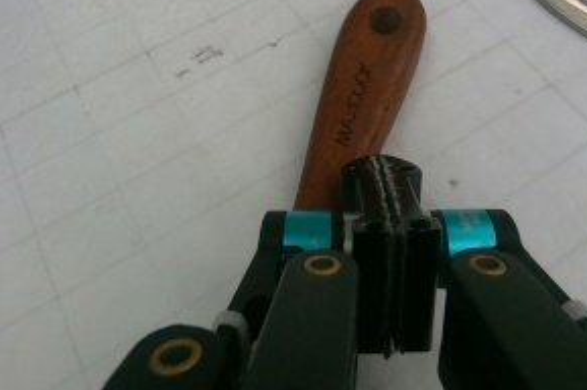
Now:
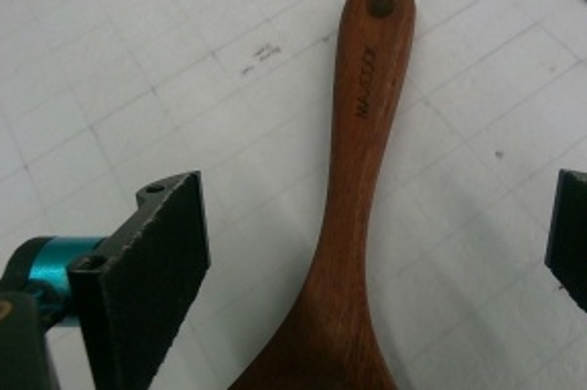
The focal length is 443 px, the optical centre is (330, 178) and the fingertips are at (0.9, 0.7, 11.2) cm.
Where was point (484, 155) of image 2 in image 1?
[436, 182]
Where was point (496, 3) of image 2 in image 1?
[463, 16]
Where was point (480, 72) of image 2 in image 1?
[439, 89]
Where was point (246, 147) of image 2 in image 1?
[170, 159]
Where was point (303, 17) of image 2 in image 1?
[251, 18]
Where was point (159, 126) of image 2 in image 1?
[76, 130]
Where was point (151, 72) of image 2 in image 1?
[76, 68]
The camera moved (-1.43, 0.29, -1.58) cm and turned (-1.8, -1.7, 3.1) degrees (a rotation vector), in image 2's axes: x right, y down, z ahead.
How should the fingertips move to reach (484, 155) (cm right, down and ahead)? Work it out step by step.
Same point in image 1: (436, 182)
Lens distortion: small
Corrected for the turn = (436, 182) rotated by (1.8, 1.7, -3.1) degrees = (450, 162)
Parallax in x = 450 - 484 = -34 px
Pixels from centre = 450 - 330 = 120 px
Depth = (focal length * move right - pixels from centre * move ahead) / parallax = (443 * (-1.43) - 120 * (-1.58)) / (-34) = (-633.49 - (-189.6)) / (-34) = -443.89 / (-34) = 13.1 cm
Right of the camera = (x - centre x) * depth / focal length = (484 - 330) * 13.1 / 443 = 4.6 cm
Down from the camera = (y - centre y) * depth / focal length = (155 - 178) * 13.1 / 443 = -0.7 cm
Offset = (right, down, depth) - fingertips = (4.6, -0.7, 13.1) - (0.9, 0.7, 11.2) = (3.7, -1.4, 1.9) cm
If I closed now, would that point be between the fingertips? no
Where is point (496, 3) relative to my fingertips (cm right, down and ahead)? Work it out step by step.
Same point in image 1: (463, 16)
Lens distortion: small
Corrected for the turn = (463, 16) rotated by (1.8, 1.7, -3.1) degrees = (470, -9)
Parallax in x = 470 - 496 = -26 px
Pixels from centre = 470 - 330 = 140 px
Depth = (focal length * move right - pixels from centre * move ahead) / parallax = (443 * (-1.43) - 140 * (-1.58)) / (-26) = (-633.49 - (-221.2)) / (-26) = -412.29 / (-26) = 15.9 cm
Right of the camera = (x - centre x) * depth / focal length = (496 - 330) * 15.9 / 443 = 6.0 cm
Down from the camera = (y - centre y) * depth / focal length = (3 - 178) * 15.9 / 443 = -6.3 cm
Offset = (right, down, depth) - fingertips = (6.0, -6.3, 15.9) - (0.9, 0.7, 11.2) = (5.1, -7.0, 4.7) cm
If I closed now, would that point be between the fingertips? no
